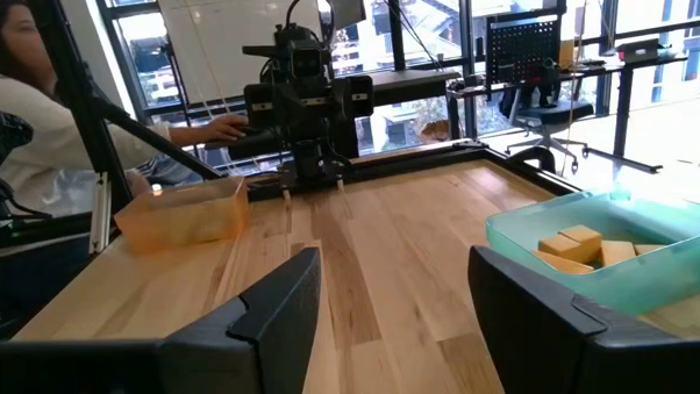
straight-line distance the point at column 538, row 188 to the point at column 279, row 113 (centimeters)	42.8
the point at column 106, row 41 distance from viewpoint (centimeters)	278.8
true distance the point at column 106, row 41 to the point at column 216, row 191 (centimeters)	283.6
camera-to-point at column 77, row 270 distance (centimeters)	61.9
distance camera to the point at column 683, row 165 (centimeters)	265.6
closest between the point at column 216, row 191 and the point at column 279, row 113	point at column 279, row 113
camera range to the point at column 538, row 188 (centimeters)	60.1
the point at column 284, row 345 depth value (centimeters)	7.3
